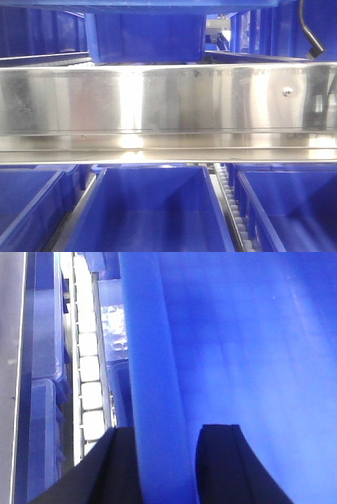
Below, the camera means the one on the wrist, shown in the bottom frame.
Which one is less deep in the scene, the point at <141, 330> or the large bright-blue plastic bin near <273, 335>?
point at <141, 330>
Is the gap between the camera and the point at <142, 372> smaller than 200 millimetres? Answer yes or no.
Yes.
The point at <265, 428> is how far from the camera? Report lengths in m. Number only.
0.272
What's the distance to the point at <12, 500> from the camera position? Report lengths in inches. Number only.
12.1
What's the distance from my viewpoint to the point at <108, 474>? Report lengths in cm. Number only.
9.2
